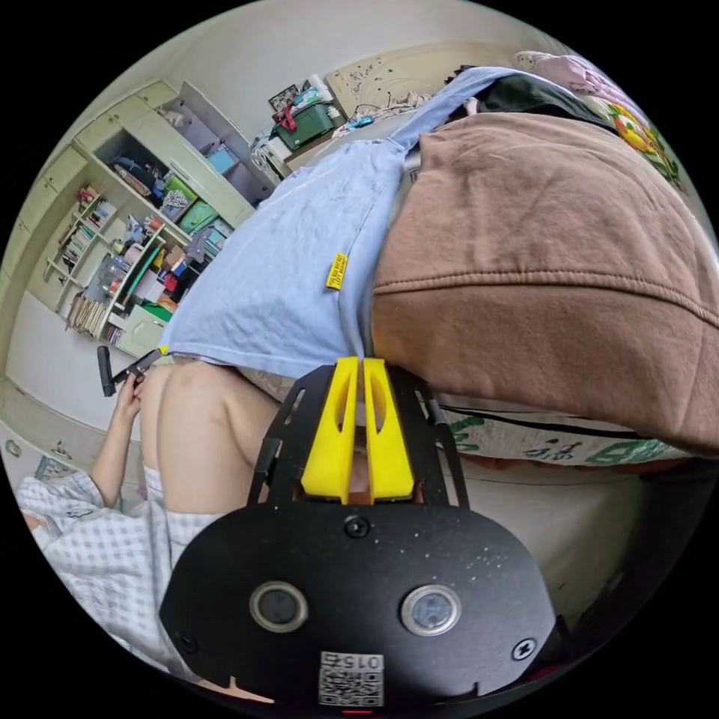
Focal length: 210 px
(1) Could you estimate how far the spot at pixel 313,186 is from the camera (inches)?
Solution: 14.5 in
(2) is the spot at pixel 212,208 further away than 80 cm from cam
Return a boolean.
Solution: true
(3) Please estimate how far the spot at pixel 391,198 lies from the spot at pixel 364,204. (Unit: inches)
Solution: 1.4 in
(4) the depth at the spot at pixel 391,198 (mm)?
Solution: 219 mm
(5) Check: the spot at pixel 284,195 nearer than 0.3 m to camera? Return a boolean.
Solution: false
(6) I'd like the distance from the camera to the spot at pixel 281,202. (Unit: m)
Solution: 0.439 m
